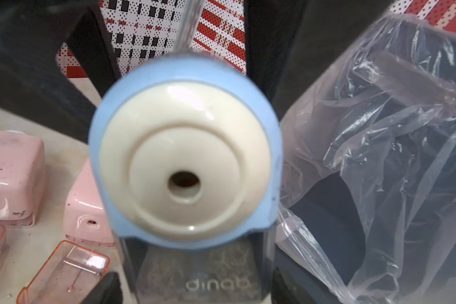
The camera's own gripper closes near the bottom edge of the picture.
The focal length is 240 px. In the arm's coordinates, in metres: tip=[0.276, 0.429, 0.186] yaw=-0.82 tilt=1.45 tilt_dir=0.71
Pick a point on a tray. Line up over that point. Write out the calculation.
Tray: at (199, 283)
Spot straight below the gripper: (195, 288)
Gap right in the image ≈ -0.003 m
Gap up in the image ≈ -0.005 m (measured parallel to the ground, though from here the point appears above the landing spot)
Image right, in the arm's axes = (cos(yaw), sin(yaw)) = (cos(-0.82), sin(-0.82)) = (0.682, -0.731)
Image up, in the arm's axes = (-sin(yaw), cos(yaw)) = (0.731, 0.682)
Move = gap right * image right + gap up * image up = -0.003 * (0.682, -0.731) + (-0.005) * (0.731, 0.682) = (-0.006, -0.001) m
New position = tip + move = (0.276, 0.429) + (-0.006, -0.001) = (0.270, 0.428) m
Distance to move = sqrt((-0.006)^2 + (-0.001)^2) = 0.006 m
Lined up to begin with (within 0.02 m)? 0.006 < 0.02, so yes
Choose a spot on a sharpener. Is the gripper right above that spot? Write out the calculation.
Sharpener: at (184, 174)
Spot straight below the gripper: (195, 288)
Gap right in the image ≈ -0.021 m
Gap up in the image ≈ -0.001 m
Image right, in the arm's axes = (cos(yaw), sin(yaw)) = (cos(-0.82), sin(-0.82)) = (0.682, -0.731)
Image up, in the arm's axes = (-sin(yaw), cos(yaw)) = (0.731, 0.682)
Move = gap right * image right + gap up * image up = -0.021 * (0.682, -0.731) + (-0.001) * (0.731, 0.682) = (-0.015, 0.015) m
New position = tip + move = (0.276, 0.429) + (-0.015, 0.015) = (0.261, 0.444) m
Distance to move = sqrt((-0.015)^2 + 0.015^2) = 0.021 m
Lined up (within 0.02 m)? 0.021 >= 0.02, so no
